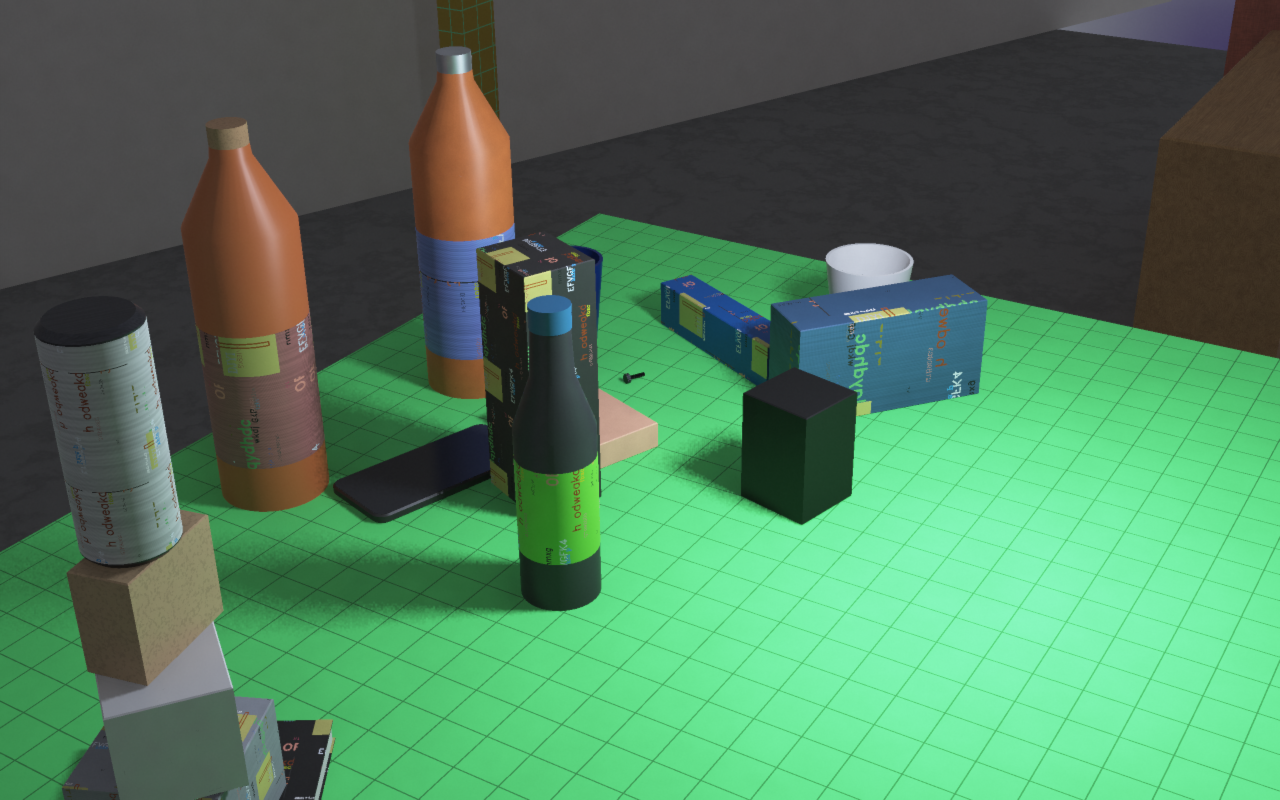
Pixel (884, 297) is at a depth of 1.41 m.
The distance between the lens and the box at pixel (798, 444) is 1.22 m.
In this image, the depth of the bottle at pixel (556, 469) is roughly 1.10 m.
As for pixel (183, 97) and pixel (661, 396), the farther away is pixel (183, 97).
Seen from the camera, pixel (21, 373) lies at a depth of 3.28 m.
The camera sees pixel (805, 501) at a depth of 1.24 m.
Between pixel (147, 686) and pixel (526, 551), the lens is nearest to pixel (147, 686).
